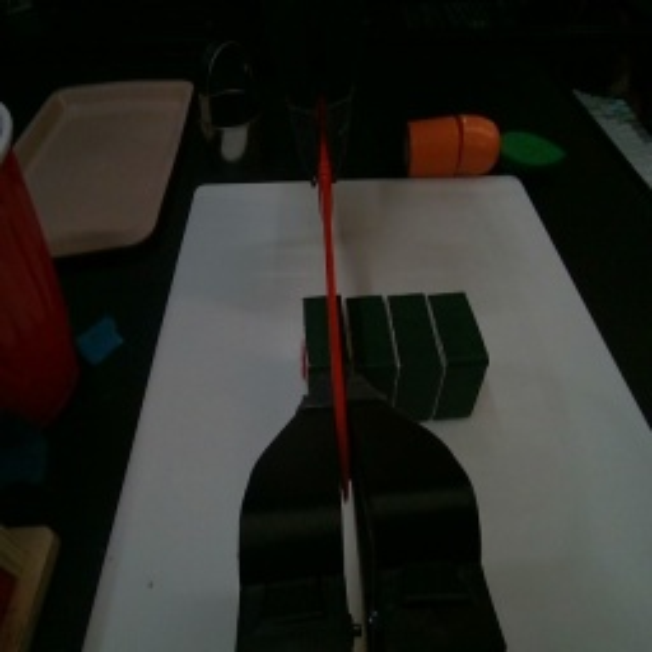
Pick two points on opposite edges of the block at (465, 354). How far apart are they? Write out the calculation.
Physical size ≈ 2.0 cm
Opposite edges: (444, 356), (487, 354)
Size in the image = √((487 - 444)² + (356 - 354)²) = 43 px
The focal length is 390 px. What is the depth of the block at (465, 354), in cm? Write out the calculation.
Distance = focal length × physical size / size in the image = 390 × 2.0 / 43 = 18.1 cm
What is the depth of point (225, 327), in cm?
24.3
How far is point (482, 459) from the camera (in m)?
0.193
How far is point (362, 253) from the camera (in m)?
0.282
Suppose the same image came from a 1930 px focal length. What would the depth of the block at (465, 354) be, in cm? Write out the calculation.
Distance = focal length × physical size / size in the image = 1930 × 2.0 / 43 = 89.8 cm
